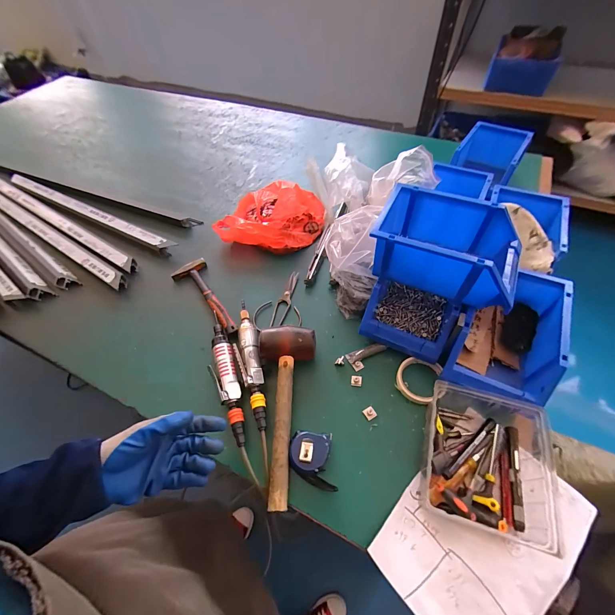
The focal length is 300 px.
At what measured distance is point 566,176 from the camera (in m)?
1.649

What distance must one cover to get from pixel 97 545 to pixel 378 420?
45.9 centimetres

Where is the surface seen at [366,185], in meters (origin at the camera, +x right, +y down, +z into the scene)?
(0.161, -0.331, 0.800)

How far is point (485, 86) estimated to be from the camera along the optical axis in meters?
1.607

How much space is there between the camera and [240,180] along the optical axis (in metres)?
0.990

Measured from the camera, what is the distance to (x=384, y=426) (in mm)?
534

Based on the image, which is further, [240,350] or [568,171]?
[568,171]

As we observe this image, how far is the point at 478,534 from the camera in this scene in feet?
1.437

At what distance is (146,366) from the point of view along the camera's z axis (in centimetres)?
63.8

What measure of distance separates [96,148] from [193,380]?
1.095 meters

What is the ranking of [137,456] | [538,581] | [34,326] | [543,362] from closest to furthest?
1. [137,456]
2. [538,581]
3. [543,362]
4. [34,326]

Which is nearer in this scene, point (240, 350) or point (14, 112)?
point (240, 350)

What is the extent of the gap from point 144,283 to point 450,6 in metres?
1.980

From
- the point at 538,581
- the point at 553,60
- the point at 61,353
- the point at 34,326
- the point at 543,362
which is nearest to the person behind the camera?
the point at 538,581

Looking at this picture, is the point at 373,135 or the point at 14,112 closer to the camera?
the point at 373,135

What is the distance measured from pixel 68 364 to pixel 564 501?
924 mm

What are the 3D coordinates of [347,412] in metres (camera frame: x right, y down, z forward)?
(0.075, 0.197, 0.555)

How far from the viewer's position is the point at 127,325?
27.36 inches

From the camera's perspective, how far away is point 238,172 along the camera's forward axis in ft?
3.382

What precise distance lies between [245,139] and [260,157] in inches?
7.03

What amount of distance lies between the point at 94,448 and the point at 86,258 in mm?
622

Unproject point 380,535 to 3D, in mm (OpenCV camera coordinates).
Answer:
(106, 333, 431)

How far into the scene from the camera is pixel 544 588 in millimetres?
398
